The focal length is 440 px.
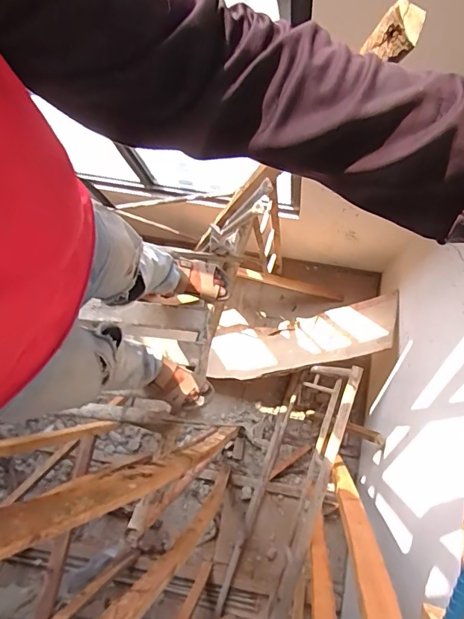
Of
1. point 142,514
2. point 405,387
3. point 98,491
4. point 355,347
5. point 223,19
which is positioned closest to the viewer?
point 223,19

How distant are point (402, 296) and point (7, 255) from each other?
1.974 m

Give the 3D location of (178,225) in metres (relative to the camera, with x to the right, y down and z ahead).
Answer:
(-0.251, -0.503, 2.616)

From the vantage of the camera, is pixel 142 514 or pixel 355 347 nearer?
pixel 142 514

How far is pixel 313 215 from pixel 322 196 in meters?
0.204

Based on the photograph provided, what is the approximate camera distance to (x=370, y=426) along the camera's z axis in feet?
7.213

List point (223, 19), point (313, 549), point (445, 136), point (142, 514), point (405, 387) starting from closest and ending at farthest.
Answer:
point (445, 136)
point (223, 19)
point (142, 514)
point (313, 549)
point (405, 387)

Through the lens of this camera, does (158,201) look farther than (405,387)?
Yes

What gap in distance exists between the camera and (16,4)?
213 millimetres

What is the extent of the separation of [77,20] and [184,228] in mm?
2434

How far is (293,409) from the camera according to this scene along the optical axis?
288.6cm

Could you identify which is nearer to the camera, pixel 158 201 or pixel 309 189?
pixel 309 189

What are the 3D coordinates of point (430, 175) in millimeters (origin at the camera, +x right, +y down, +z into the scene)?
(135, -89, 268)

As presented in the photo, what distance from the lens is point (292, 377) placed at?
9.552 ft

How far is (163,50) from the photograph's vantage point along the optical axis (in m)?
0.248

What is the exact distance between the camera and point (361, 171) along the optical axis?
28.7 centimetres

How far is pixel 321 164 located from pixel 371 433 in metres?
2.113

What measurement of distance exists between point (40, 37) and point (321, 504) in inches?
110.52

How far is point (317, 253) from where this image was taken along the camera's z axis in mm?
2767

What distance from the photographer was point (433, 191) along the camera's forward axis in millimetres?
276

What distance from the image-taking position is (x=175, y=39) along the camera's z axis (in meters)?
0.250

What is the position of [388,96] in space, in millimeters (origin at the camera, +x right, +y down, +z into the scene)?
(101, -134, 255)

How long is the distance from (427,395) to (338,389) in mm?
384
